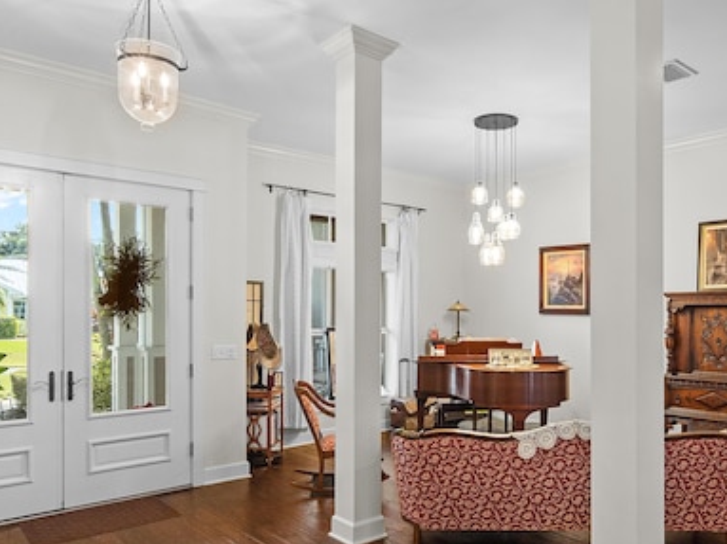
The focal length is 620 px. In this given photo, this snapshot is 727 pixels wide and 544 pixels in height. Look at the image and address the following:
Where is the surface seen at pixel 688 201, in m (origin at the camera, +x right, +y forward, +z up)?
(3.30, 6.01, 0.72)

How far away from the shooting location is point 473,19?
3.78 m

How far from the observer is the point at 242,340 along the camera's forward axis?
5635mm

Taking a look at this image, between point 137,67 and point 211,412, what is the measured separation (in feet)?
10.2

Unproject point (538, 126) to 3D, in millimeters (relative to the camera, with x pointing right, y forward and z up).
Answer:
(1660, 5806, 1374)

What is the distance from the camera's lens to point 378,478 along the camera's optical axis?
395 centimetres

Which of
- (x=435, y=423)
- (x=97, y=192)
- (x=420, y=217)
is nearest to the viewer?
(x=97, y=192)

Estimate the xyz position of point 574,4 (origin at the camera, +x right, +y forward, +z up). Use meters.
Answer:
(1.20, 3.50, 1.51)

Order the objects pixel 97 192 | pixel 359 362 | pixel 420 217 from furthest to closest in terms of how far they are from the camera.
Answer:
pixel 420 217, pixel 97 192, pixel 359 362

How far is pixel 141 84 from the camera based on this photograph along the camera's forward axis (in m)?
3.19

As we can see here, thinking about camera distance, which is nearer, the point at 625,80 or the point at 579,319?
the point at 625,80

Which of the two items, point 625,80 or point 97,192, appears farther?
point 97,192

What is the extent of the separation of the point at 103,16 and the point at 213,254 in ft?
6.69

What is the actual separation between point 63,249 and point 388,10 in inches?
113

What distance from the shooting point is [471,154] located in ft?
22.4

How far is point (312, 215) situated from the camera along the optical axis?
23.4 ft

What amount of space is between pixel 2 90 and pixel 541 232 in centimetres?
546

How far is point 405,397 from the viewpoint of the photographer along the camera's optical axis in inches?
299

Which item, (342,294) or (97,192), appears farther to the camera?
(97,192)

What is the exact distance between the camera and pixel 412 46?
421 centimetres

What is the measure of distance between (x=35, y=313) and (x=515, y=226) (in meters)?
3.73

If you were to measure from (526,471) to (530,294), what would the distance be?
14.6 feet

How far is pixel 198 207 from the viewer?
5.43m
